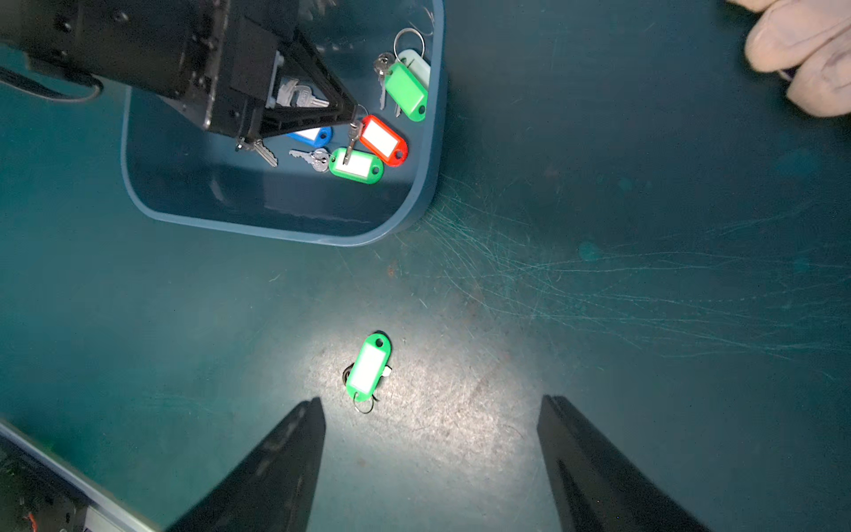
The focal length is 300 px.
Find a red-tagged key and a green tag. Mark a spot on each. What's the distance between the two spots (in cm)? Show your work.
Red-tagged key: at (379, 137), depth ≈ 23.6 cm
Green tag: at (370, 364), depth ≈ 23.1 cm
Offset in the image plane ≈ 16.6 cm
Depth offset = 23.6 − 23.1 = 0.5 cm
Total distance = √(offset in the image plane² + depth offset²) = √(16.6² + 0.5²) = 16.6 cm
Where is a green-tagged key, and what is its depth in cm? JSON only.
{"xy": [364, 169], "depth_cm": 23.8}
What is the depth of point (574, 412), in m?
0.084
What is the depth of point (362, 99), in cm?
24.7
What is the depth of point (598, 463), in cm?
6.9
